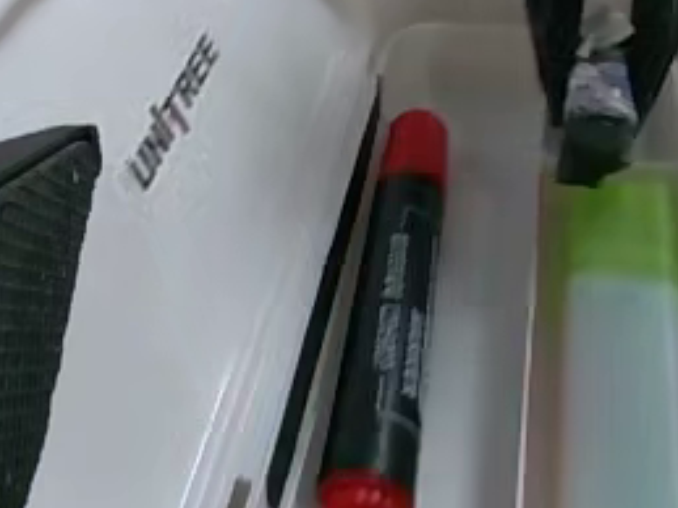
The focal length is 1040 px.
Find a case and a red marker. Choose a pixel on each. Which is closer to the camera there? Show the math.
Case: pixel (189, 19), depth: about 24.1 cm
Red marker: pixel (370, 462), depth: about 18.1 cm
Compare the depths: 18.1 < 24.1
Answer: red marker
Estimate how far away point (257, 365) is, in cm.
21.4
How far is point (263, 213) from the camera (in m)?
0.237
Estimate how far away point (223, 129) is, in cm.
23.7
